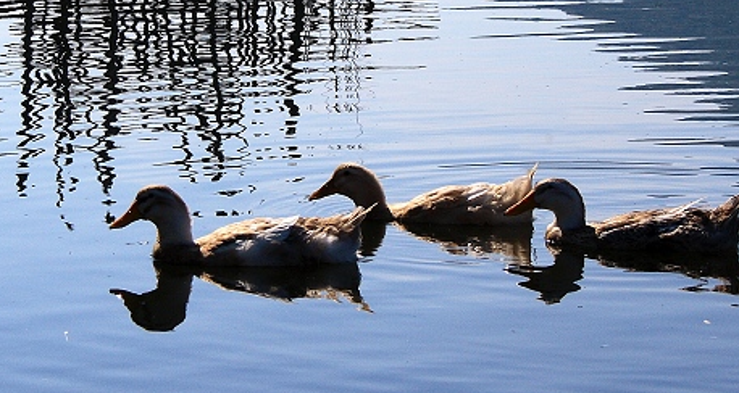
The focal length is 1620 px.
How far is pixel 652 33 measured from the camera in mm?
21860

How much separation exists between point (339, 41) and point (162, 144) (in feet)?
21.3

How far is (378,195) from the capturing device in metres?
13.1

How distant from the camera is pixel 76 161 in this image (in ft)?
47.1

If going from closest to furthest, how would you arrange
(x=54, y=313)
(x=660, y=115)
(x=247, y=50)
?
(x=54, y=313) < (x=660, y=115) < (x=247, y=50)

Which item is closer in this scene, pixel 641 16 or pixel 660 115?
pixel 660 115

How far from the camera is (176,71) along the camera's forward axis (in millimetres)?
18936

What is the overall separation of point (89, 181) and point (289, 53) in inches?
266

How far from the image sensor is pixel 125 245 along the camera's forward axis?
12.2m

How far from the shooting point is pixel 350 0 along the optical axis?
24421 mm

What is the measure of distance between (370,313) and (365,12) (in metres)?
13.5

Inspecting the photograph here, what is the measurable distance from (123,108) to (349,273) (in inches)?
227

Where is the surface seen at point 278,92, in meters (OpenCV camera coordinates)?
(-0.98, -1.12, 17.46)

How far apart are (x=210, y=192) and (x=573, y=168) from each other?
3204 millimetres

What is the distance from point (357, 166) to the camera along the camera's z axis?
42.8ft

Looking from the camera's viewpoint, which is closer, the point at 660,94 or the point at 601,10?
the point at 660,94

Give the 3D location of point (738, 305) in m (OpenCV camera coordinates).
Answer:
(2.40, 0.71, 10.58)

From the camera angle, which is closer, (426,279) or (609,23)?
(426,279)

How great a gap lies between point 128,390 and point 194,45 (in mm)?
12057

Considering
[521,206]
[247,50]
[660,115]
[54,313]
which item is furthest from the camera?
[247,50]

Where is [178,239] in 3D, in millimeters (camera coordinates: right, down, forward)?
(-1383, 309, 11750)

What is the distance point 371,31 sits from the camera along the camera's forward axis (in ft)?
71.7

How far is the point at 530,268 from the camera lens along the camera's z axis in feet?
39.2
